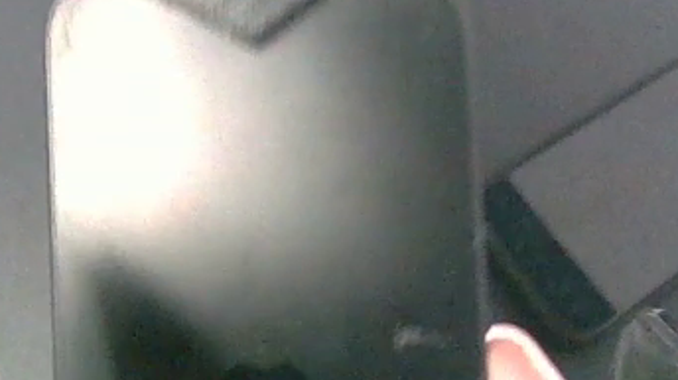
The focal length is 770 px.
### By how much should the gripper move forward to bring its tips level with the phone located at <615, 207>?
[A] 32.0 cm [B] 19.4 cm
B

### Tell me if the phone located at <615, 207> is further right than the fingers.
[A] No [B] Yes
B

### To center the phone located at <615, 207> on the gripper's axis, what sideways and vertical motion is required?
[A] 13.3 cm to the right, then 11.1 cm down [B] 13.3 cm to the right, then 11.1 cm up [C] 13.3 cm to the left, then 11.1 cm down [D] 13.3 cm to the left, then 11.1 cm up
A

